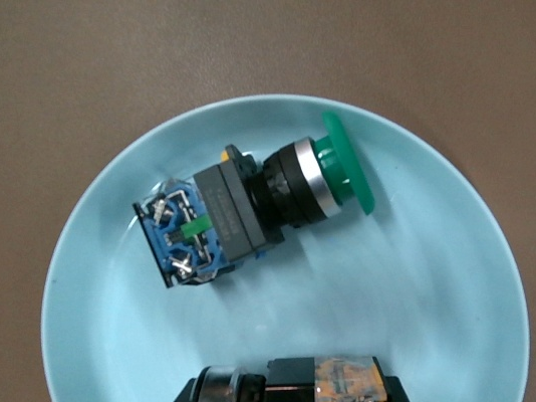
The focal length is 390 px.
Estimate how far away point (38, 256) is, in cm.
17.1
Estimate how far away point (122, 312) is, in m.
0.167
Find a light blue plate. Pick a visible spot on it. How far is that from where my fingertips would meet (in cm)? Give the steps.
Where the fingertips would meet: pixel (295, 392), depth ≈ 16.4 cm
Light blue plate: pixel (412, 285), depth ≈ 15.7 cm
Ahead = object depth - fingertip depth = 15.7 - 16.4 = -0.7 cm
Right of the fingertips ≈ 4.7 cm
Down from the fingertips ≈ -4.6 cm
Straight-line distance = √(ahead² + right² + down²) = √((-0.7)² + 4.7² + (-4.6)²) = 6.6 cm
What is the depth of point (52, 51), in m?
0.163
